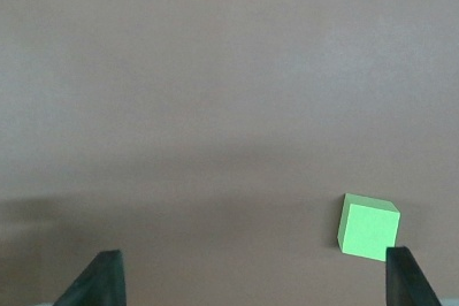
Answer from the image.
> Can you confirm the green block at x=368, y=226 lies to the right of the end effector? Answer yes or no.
Yes.
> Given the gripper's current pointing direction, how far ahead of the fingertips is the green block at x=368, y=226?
Roughly 0.349 m ahead of the tips.
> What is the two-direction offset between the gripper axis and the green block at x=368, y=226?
It's 0.112 m right and 0.140 m down in the gripper's frame.
